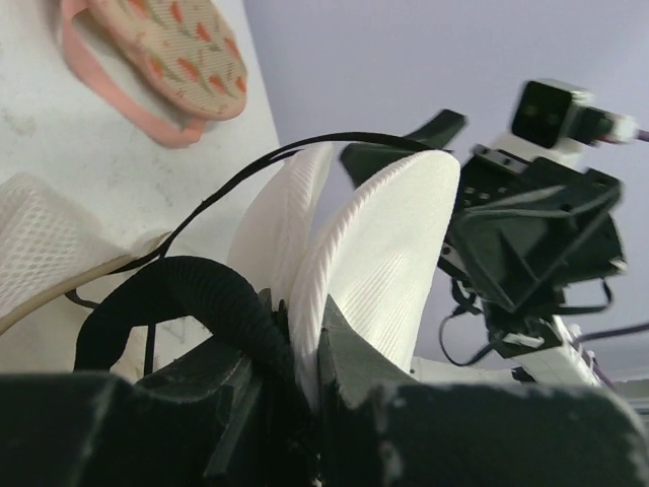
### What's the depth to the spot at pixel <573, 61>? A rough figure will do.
27 inches

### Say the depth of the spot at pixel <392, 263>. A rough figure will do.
7 inches

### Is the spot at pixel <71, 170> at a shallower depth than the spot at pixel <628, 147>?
yes

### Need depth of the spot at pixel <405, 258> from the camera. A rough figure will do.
7 inches

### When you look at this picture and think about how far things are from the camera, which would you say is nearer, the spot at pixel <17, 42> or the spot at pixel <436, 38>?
the spot at pixel <17, 42>

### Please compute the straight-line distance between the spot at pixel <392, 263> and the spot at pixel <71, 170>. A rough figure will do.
12 inches

